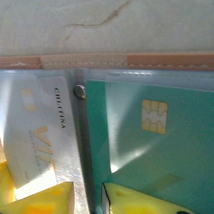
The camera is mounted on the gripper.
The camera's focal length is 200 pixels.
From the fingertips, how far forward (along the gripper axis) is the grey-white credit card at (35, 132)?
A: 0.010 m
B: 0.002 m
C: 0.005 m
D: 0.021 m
D
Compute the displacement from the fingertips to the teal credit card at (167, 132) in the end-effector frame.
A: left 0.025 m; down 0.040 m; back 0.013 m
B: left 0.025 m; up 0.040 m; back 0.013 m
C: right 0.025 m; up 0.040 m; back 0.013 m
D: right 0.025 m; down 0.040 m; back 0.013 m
C
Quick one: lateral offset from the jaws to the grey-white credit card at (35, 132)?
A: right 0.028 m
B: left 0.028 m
B
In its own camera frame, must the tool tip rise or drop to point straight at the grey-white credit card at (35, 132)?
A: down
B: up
B
